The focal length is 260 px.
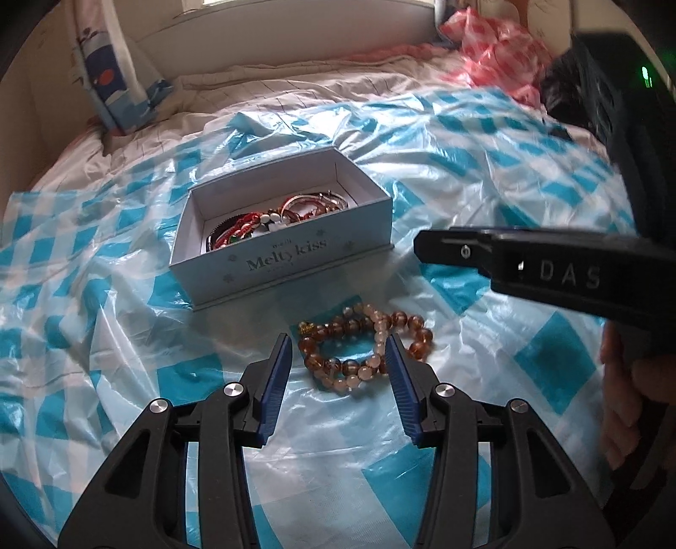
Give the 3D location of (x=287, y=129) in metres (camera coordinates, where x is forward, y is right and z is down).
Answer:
(0.427, -0.090, -0.272)

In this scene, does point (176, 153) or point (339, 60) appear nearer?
point (176, 153)

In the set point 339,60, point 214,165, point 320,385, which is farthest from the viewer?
point 339,60

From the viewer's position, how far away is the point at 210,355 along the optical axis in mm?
164

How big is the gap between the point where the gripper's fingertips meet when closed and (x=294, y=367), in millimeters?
49

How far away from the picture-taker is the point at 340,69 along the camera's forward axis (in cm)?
79.6

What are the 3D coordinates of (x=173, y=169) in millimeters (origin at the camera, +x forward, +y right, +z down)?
(402, -312, -203)

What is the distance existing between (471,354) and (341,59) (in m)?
1.177

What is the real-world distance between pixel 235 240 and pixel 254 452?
0.159m

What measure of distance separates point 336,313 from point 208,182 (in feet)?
0.689

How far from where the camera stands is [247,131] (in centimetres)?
43.7

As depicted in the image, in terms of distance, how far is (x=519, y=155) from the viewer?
305 mm

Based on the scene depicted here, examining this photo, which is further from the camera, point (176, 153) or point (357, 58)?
point (357, 58)

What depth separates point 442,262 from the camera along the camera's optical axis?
0.395 ft

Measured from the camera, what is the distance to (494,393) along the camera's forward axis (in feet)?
0.398

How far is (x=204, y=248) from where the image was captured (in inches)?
9.62

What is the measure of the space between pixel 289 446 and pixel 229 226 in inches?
8.35

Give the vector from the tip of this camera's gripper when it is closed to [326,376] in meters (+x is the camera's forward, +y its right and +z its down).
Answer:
(0.021, -0.005, 0.027)

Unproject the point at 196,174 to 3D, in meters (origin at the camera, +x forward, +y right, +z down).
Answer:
(0.380, -0.240, -0.173)

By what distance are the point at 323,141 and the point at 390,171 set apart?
0.552 ft

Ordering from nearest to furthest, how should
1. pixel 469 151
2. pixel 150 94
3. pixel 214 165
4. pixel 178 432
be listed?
pixel 178 432 < pixel 469 151 < pixel 214 165 < pixel 150 94

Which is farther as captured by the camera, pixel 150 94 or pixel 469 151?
pixel 150 94

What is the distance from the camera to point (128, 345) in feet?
0.514

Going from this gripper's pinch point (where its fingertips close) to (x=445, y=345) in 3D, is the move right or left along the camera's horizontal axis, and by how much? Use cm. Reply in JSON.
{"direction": "right", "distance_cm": 7.4}

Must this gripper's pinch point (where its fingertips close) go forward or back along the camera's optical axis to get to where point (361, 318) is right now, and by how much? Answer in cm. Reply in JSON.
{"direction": "forward", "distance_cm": 4.7}

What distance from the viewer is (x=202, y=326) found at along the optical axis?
0.178m

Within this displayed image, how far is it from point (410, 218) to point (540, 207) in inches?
6.52
